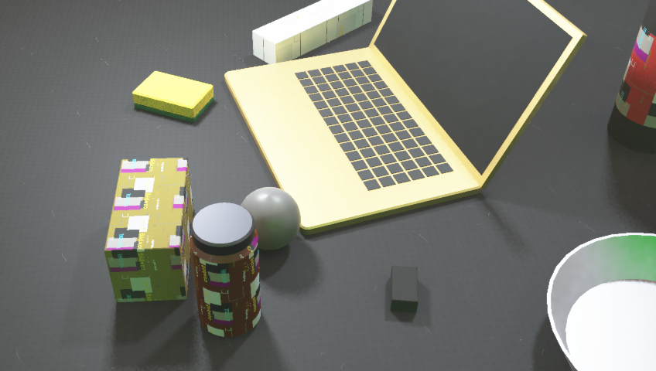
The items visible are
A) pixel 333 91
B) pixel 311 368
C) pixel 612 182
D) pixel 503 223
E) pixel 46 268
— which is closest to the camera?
pixel 311 368

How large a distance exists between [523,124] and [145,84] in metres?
0.49

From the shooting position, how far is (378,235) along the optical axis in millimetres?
826

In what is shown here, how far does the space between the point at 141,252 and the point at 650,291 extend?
1.684 feet

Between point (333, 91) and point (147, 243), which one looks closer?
point (147, 243)

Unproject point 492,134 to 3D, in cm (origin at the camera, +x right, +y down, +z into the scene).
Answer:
(19.1, -6.0, 87.0)

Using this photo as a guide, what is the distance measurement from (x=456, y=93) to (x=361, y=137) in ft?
0.43

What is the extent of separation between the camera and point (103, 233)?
2.674ft

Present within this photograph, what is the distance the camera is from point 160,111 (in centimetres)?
98.1

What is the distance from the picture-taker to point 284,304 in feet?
2.45

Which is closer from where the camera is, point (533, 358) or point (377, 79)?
point (533, 358)

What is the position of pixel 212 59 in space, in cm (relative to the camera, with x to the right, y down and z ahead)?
(-16.9, -18.3, 109.1)

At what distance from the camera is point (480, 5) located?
0.91 metres

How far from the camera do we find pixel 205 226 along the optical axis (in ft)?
2.12

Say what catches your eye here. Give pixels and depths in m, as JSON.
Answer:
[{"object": "box", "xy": [309, 28], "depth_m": 1.091}, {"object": "sponge", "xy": [173, 96], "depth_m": 0.973}]

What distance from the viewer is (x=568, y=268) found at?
0.75 m

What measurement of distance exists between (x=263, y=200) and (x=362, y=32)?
0.49 m

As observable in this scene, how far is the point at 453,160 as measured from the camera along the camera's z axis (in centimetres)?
91.1
